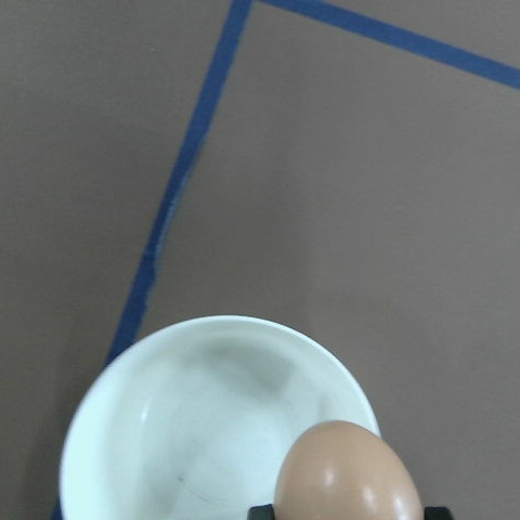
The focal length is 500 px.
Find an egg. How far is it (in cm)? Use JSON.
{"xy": [341, 473], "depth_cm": 15.0}
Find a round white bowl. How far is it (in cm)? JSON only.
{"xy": [185, 428], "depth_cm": 22.0}
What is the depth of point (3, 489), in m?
0.229
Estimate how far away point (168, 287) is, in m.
0.238
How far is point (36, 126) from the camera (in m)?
0.237
